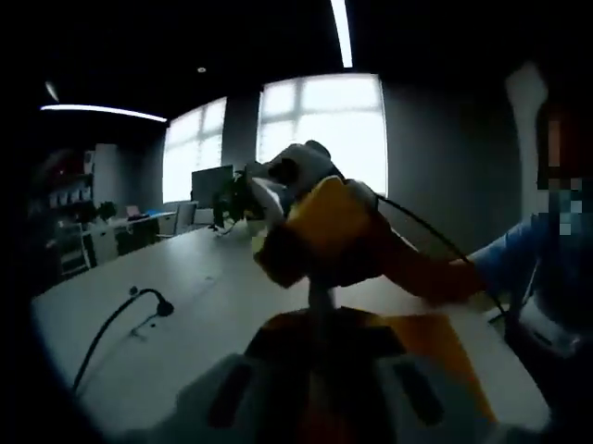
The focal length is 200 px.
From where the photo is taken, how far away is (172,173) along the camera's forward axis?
301.1cm

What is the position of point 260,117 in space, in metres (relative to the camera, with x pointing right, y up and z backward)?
(-0.814, 1.634, -2.485)

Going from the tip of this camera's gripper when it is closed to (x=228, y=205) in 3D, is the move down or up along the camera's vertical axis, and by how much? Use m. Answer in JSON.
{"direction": "up", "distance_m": 0.156}

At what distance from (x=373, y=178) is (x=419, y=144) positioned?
77.1 cm

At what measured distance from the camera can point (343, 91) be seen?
7.227 feet

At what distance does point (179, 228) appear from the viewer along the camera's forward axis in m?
1.77

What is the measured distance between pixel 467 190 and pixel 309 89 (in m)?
2.58

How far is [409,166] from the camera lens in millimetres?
2172

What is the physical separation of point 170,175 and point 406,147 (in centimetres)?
419.1

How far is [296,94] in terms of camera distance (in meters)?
2.34

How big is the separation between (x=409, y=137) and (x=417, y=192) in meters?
0.73

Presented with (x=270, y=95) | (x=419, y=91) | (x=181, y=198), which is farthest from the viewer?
(x=181, y=198)

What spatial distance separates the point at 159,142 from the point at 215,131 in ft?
5.95

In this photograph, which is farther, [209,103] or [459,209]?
[209,103]

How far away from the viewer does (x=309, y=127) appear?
7.886 feet

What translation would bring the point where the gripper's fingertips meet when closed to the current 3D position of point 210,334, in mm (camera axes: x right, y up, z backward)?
(-161, -115, -114)

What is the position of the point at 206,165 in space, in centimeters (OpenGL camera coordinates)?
(-185.0, 106.3, -280.2)

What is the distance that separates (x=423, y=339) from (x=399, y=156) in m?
2.42

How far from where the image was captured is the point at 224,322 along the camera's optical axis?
0.27 metres

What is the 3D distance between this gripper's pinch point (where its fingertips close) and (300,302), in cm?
25.0

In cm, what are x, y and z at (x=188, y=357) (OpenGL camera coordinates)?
(-17.3, -17.7, -17.9)

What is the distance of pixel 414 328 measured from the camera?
0.22 meters

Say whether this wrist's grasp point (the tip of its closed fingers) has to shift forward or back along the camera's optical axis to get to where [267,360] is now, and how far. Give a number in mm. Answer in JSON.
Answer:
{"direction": "back", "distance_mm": 62}

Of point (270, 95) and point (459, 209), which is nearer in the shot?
point (459, 209)

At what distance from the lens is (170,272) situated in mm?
445

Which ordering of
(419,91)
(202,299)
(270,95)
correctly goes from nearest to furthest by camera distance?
1. (202,299)
2. (419,91)
3. (270,95)
